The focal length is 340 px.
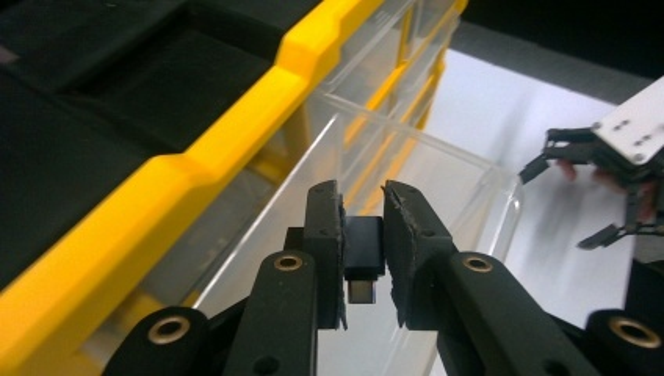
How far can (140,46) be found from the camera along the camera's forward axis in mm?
135

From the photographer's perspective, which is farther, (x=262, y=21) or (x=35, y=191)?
(x=262, y=21)

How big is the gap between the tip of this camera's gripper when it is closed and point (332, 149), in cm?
4.6

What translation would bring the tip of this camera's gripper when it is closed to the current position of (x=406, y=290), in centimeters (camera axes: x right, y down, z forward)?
(0.7, 1.6, -3.7)

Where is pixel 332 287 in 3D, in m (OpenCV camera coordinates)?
(0.000, 0.023, 0.078)

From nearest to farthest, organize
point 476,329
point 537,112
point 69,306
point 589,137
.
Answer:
point 476,329 < point 69,306 < point 589,137 < point 537,112

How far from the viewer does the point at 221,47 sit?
0.443 ft

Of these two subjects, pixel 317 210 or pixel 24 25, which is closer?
pixel 317 210

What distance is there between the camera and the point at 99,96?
0.122 m

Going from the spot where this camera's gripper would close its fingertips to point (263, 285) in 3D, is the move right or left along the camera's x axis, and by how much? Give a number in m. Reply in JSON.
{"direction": "left", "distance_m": 0.022}

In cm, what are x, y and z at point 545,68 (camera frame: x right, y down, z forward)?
(75.2, -42.3, 118.7)

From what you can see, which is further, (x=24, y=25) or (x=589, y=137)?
(x=589, y=137)

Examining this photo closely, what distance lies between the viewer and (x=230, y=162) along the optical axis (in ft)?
0.364

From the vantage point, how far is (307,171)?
0.455 ft

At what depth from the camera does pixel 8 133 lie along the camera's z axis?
0.107 metres

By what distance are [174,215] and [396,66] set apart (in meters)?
0.213

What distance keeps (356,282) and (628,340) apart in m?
0.053

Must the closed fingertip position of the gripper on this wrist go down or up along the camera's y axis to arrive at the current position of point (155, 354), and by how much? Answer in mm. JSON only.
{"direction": "down", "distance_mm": 18}

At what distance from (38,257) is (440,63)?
387 millimetres

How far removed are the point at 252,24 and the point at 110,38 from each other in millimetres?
57

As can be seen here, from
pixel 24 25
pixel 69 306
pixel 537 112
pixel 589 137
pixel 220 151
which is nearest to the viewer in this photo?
pixel 69 306

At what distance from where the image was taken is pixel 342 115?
0.470 ft

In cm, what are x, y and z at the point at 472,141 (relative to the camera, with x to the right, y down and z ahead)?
(20.7, -6.9, 50.1)

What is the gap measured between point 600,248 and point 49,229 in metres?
0.528

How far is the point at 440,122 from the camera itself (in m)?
0.518

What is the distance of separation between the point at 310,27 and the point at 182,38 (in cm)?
5.4

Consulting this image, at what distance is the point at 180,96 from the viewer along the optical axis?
122 mm
